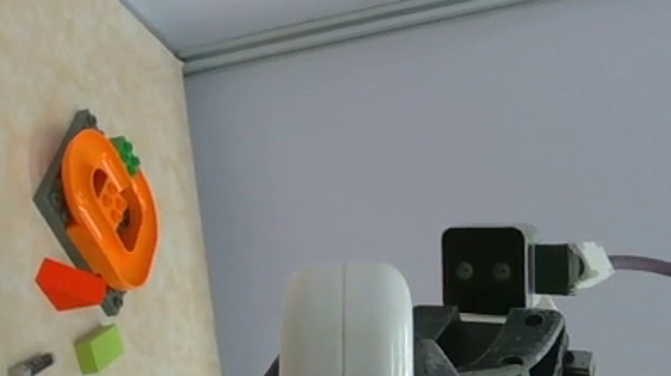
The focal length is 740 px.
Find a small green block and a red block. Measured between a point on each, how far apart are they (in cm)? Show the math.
Small green block: at (99, 346), depth ~ 57.5 cm
Red block: at (74, 288), depth ~ 54.0 cm
Difference in the image plane ~ 4.7 cm
Depth difference = 57.5 - 54.0 = 3.5 cm
Straight-line distance = sqrt(difference in the image plane**2 + depth difference**2) = sqrt(4.7**2 + 3.5**2) = 5.9 cm
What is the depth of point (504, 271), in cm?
33.5
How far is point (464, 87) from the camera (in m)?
0.94
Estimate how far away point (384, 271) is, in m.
0.10
